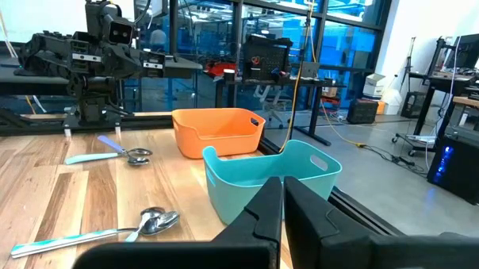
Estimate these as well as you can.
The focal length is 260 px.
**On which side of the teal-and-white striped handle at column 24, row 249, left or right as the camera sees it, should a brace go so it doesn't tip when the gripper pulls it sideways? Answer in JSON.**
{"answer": "right"}

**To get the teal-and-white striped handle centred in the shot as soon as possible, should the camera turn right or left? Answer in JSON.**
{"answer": "left"}

